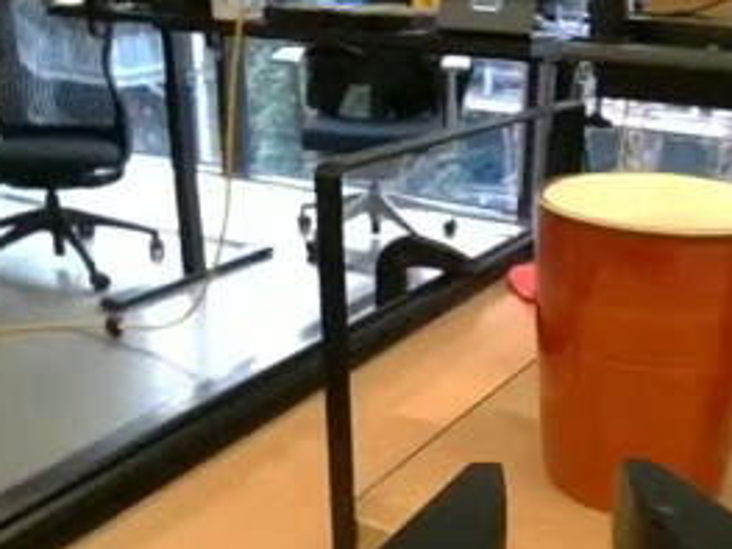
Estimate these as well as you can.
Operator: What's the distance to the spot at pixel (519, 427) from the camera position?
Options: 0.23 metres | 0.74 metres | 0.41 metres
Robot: 0.41 metres
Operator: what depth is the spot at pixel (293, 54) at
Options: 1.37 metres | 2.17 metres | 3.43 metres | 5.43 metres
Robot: 3.43 metres
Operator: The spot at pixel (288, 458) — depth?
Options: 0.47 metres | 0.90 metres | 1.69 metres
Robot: 0.47 metres
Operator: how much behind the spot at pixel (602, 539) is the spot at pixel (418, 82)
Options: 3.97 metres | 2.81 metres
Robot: 2.81 metres
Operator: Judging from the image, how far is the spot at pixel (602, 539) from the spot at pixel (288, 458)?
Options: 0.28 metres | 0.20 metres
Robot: 0.20 metres
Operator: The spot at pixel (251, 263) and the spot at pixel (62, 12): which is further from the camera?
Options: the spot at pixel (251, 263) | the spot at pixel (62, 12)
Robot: the spot at pixel (251, 263)
